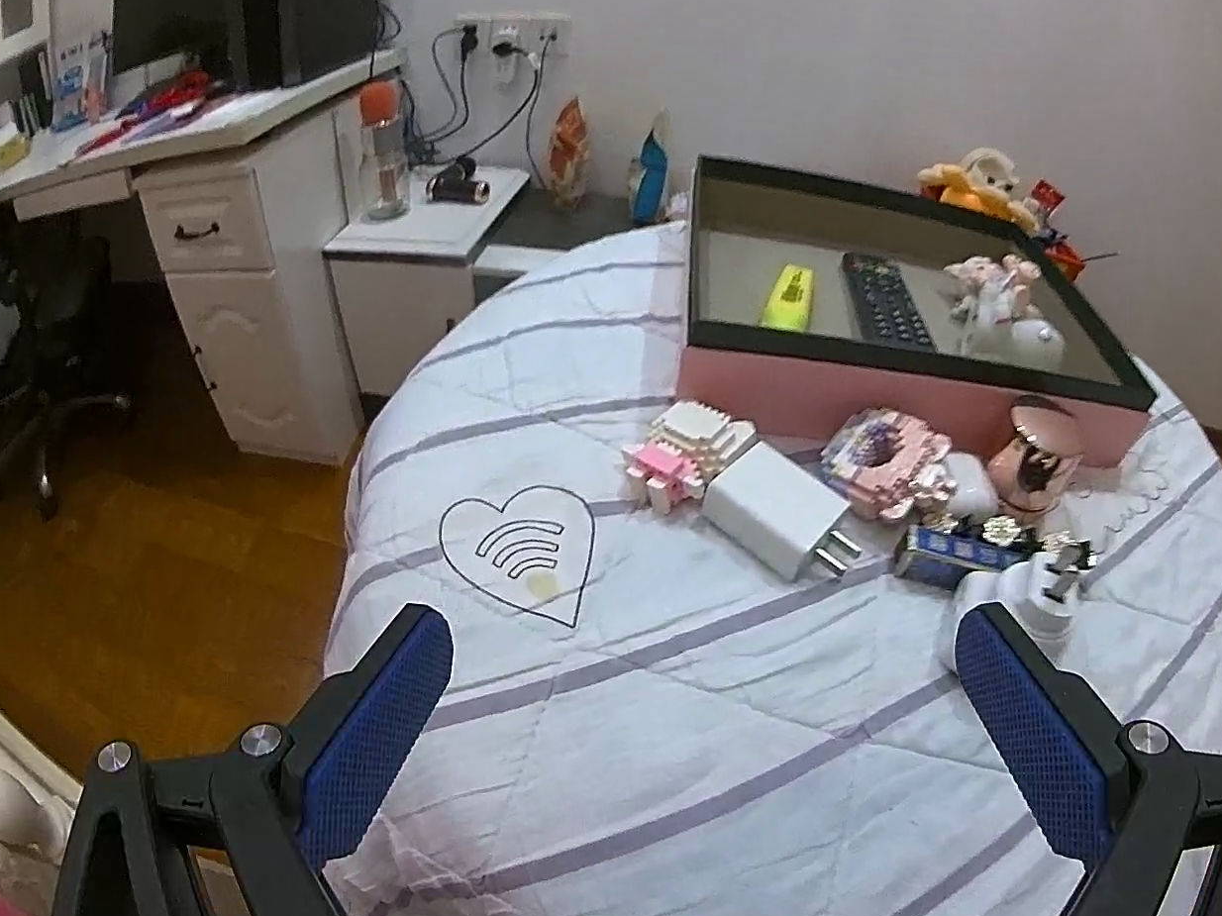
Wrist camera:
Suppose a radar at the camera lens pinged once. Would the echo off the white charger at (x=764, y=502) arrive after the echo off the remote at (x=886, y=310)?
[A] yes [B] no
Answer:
[B]
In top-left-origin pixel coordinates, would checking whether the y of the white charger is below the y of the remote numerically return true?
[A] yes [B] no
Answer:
[B]
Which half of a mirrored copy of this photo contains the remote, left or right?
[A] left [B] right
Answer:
[A]
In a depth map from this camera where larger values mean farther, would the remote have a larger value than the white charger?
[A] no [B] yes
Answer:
[B]
